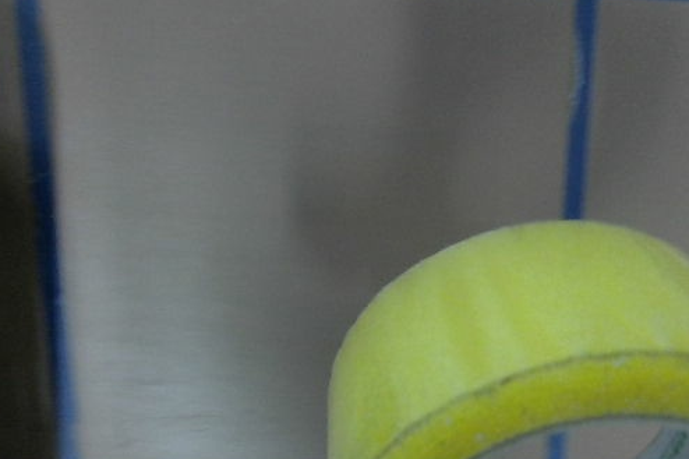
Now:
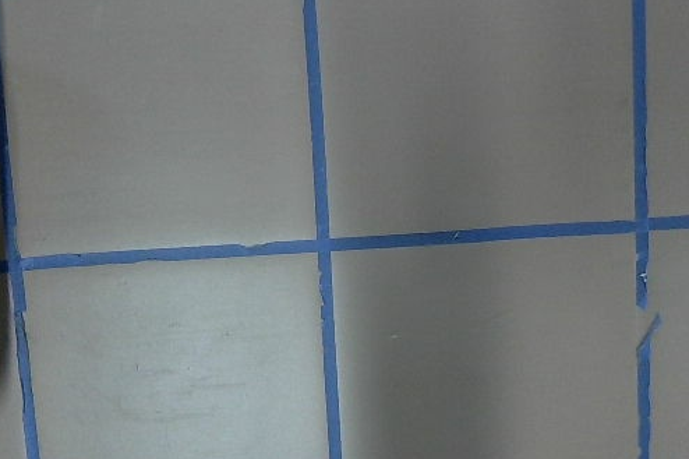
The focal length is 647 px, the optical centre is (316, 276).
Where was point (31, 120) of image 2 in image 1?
[105, 259]
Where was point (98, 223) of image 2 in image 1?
[209, 422]
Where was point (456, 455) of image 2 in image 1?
out of view
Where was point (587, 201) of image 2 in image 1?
out of view
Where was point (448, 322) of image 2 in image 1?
out of view
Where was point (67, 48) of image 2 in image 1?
[173, 143]
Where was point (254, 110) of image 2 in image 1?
hidden
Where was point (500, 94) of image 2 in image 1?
out of view
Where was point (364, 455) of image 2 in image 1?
out of view
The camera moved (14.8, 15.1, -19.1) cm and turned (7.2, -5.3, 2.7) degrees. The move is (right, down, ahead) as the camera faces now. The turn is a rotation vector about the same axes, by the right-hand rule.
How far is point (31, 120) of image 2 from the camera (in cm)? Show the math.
Same point in image 1: (105, 259)
Lens distortion: small
Without the rotation = (105, 259) rotated by (-7.2, 5.3, -2.7) degrees = (170, 348)
Parallax in y = 348 - 120 = 228 px
Pixels from centre = 348 - 276 = 72 px
Depth = (focal length · move down - pixels from centre · move ahead) / parallax = (647 · 15.1 - 72 · (-19.1)) / 228 = (9769.7 - (-1375.2)) / 228 = 11144.9 / 228 = 48.9 cm
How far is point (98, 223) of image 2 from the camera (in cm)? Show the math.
Same point in image 1: (209, 422)
Lens distortion: small
Without the rotation = (209, 422) rotated by (-7.2, 5.3, -2.7) degrees = (276, 512)
Parallax in y = 512 - 223 = 289 px
Pixels from centre = 512 - 276 = 236 px
Depth = (focal length · move down - pixels from centre · move ahead) / parallax = (647 · 15.1 - 236 · (-19.1)) / 289 = (9769.7 - (-4507.6)) / 289 = 14277.3 / 289 = 49.4 cm
